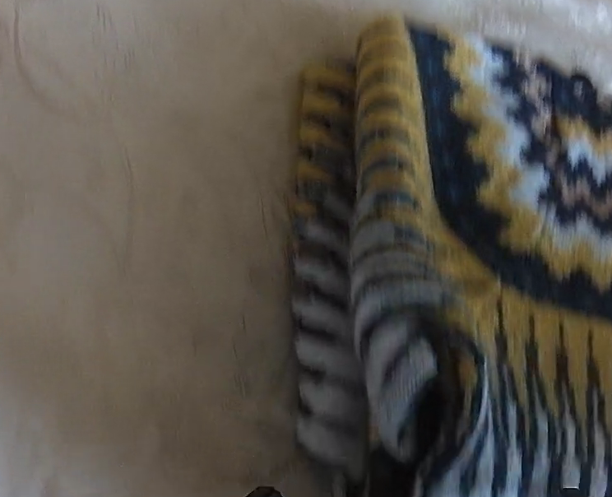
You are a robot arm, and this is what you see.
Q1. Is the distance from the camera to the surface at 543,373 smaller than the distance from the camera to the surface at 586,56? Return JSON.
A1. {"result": true}

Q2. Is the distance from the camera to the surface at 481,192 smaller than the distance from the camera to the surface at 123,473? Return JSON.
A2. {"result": false}

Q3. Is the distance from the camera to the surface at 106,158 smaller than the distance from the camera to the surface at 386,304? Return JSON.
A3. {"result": false}

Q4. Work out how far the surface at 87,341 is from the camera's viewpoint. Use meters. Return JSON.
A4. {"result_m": 0.160}

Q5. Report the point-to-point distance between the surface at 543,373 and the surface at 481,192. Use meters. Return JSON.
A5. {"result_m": 0.062}

